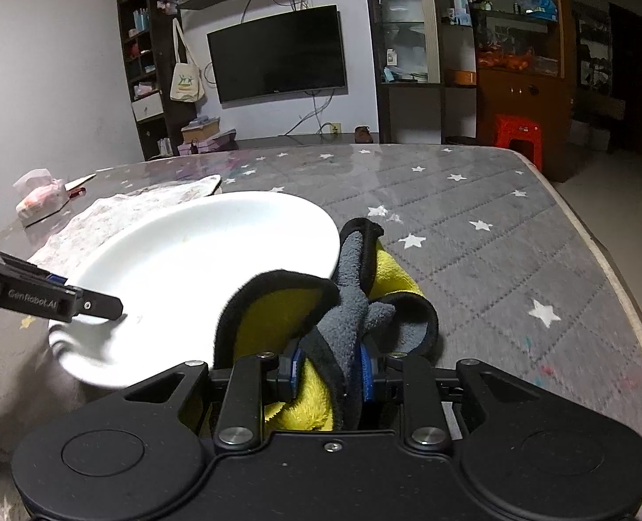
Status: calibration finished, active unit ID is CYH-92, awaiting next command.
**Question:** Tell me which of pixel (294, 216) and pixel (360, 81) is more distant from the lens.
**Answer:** The more distant is pixel (360, 81).

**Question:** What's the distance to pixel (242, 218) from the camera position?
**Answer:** Somewhere near 0.31 metres.

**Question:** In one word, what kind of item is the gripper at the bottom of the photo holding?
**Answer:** Cloth

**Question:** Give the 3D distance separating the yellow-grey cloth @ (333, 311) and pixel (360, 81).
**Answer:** Somewhere around 2.32 metres.

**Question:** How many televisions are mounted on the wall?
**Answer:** One

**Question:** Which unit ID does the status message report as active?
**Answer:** CYH-92

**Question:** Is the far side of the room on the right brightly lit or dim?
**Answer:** Dim

